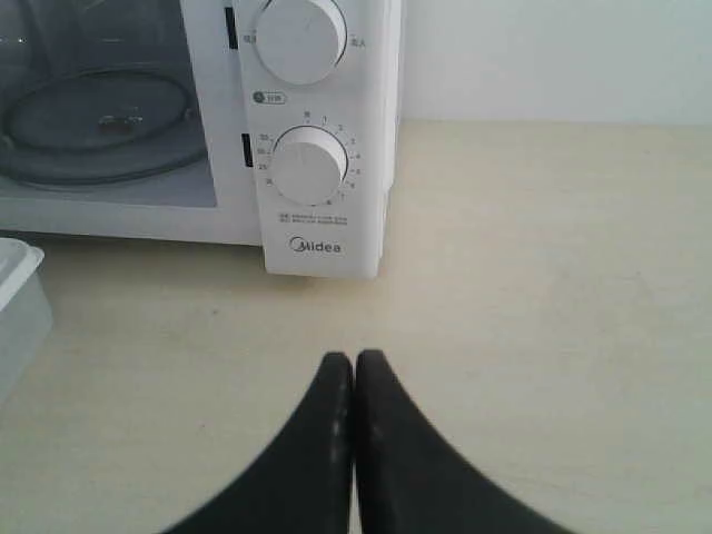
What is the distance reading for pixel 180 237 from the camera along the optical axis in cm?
42.7

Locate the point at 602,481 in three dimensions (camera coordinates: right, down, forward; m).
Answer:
(0.127, 0.122, 0.284)

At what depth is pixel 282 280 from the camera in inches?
16.53

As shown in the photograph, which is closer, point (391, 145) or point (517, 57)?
point (391, 145)

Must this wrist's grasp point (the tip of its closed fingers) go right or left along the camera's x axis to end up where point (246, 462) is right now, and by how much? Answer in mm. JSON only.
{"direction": "left", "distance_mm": 57}

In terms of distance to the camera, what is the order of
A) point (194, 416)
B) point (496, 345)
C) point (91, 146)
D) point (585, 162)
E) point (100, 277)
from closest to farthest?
1. point (194, 416)
2. point (496, 345)
3. point (100, 277)
4. point (91, 146)
5. point (585, 162)

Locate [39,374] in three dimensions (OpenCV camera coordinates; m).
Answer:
(-0.198, 0.082, 0.348)

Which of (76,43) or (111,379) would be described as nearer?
(111,379)

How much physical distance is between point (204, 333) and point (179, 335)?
1.6cm

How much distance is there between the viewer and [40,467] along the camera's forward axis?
0.969 ft

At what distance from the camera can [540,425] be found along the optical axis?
0.312 metres

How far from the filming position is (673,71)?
23.42 inches

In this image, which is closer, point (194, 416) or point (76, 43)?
point (194, 416)

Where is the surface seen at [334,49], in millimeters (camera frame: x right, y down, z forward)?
(-10, -98, 276)

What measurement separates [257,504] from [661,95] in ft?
2.230

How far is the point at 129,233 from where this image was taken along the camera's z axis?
0.430 metres

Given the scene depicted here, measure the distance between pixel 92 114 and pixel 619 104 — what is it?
0.563m

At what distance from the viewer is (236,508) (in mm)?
63

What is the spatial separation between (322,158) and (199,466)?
0.592ft

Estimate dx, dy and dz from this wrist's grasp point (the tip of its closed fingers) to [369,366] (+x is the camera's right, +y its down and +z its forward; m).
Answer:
(0.004, -0.008, -0.013)

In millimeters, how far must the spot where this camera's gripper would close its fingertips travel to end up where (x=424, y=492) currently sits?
53

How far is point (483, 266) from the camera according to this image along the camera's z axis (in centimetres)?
43.2

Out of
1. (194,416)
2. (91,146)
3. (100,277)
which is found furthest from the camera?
(91,146)

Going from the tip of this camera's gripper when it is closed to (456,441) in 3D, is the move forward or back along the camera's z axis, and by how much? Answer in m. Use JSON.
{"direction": "forward", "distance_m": 0.184}

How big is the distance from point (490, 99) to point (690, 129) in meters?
0.229

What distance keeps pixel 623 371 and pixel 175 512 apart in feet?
0.888

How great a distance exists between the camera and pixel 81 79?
0.620 metres
